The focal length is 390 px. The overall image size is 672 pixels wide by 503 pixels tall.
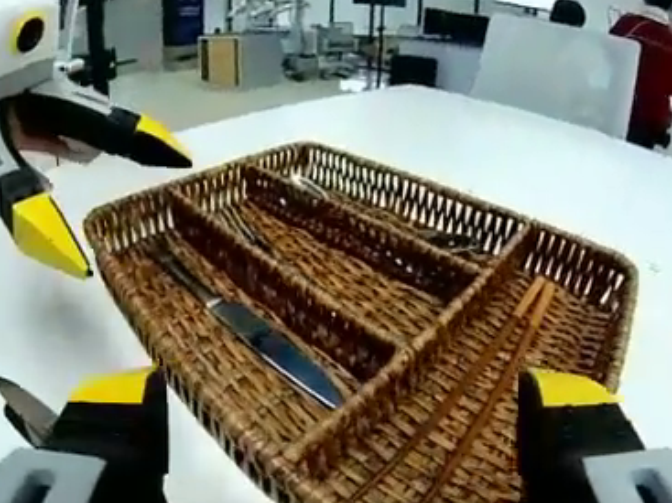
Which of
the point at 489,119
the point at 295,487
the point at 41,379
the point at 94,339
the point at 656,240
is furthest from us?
the point at 489,119

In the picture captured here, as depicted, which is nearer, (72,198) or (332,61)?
(72,198)

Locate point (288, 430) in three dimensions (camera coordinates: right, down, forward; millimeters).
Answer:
(-23, 91, 180)

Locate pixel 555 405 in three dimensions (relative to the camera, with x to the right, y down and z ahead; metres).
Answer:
(0.056, 0.041, 0.083)

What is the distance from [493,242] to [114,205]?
0.31 meters

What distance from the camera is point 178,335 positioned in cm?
23.1

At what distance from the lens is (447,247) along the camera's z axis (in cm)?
30.3

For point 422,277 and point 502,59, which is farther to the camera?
point 502,59

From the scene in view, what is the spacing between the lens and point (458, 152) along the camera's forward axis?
1.772 ft

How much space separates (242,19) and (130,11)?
1.76 metres

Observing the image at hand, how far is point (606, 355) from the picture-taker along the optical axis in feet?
0.56

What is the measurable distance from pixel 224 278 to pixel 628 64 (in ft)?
3.18

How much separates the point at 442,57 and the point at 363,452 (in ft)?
12.28

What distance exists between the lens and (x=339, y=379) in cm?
20.8

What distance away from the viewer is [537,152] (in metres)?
0.57

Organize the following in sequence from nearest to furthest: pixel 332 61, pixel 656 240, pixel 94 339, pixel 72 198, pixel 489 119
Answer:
pixel 94 339 → pixel 656 240 → pixel 72 198 → pixel 489 119 → pixel 332 61

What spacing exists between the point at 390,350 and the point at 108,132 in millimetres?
203

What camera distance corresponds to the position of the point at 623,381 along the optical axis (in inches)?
7.69

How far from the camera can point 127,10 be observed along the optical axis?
4275 millimetres

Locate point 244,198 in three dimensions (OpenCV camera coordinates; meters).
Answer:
(-0.091, -0.052, 0.375)

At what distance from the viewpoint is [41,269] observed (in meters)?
0.28

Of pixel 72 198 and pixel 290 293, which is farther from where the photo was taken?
pixel 72 198

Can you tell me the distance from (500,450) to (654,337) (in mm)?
177
